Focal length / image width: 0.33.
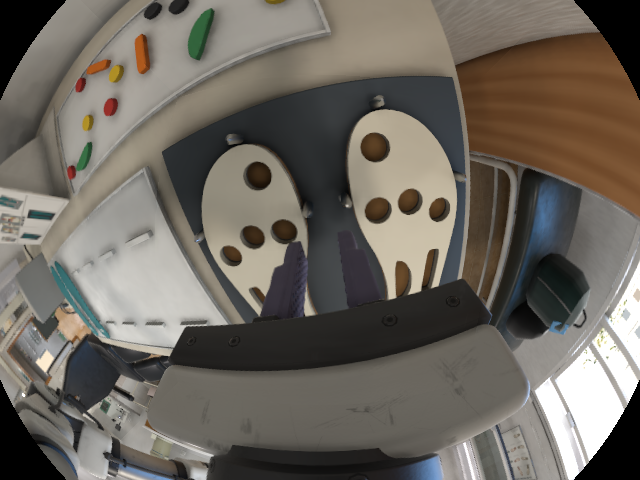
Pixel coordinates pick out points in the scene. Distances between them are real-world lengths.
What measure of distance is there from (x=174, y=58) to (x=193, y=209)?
0.160 m

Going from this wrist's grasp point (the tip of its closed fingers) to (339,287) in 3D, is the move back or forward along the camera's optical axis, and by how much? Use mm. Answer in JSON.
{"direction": "forward", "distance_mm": 68}

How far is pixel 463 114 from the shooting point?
14.7 cm

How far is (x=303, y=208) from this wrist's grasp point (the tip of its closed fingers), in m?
0.037

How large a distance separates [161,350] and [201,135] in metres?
0.474

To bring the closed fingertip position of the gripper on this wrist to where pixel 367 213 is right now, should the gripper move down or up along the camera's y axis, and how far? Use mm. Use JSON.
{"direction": "up", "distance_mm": 29}

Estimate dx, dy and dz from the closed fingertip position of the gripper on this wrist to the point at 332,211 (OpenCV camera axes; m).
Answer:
(0.009, -0.031, 0.029)

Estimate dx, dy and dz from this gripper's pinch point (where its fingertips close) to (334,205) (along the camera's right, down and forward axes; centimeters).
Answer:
(1.1, -3.5, 2.6)

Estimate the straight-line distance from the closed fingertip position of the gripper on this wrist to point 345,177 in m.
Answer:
0.062

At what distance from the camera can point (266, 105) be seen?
13.9 centimetres

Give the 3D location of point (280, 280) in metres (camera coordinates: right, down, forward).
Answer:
(-0.021, 0.022, 0.110)

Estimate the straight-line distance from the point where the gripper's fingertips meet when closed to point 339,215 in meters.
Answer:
0.044

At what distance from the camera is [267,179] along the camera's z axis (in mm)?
164

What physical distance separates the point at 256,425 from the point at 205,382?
23mm

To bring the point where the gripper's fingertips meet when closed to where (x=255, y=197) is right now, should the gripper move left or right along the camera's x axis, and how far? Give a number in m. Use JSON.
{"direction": "left", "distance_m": 0.053}

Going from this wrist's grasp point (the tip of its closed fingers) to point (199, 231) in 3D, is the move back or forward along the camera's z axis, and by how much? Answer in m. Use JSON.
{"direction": "forward", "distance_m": 0.025}

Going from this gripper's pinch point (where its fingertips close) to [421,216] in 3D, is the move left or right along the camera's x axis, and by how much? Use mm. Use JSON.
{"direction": "right", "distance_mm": 87}

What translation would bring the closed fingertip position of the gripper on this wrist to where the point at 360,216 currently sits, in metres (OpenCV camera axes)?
(0.032, -0.025, 0.016)

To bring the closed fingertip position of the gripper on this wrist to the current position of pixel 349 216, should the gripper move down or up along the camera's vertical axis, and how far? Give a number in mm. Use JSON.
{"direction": "up", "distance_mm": 27}

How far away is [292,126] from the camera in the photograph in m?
0.148
